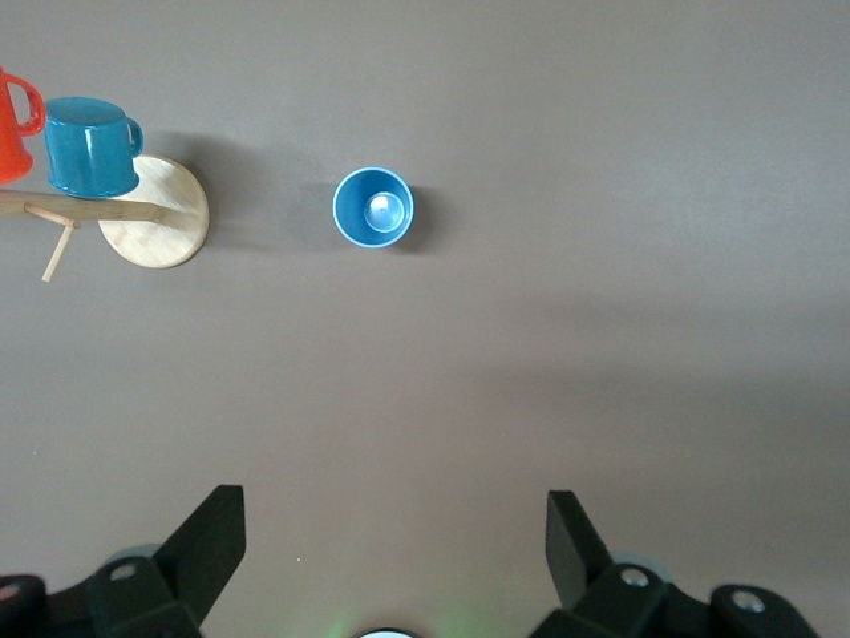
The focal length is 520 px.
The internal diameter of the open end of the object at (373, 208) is 2.8 inches.
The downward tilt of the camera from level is 80 deg.
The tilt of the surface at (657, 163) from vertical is 90 deg.
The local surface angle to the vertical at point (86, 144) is 49 deg.
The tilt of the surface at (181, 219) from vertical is 87 deg.
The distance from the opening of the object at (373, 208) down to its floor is 3.3 inches.
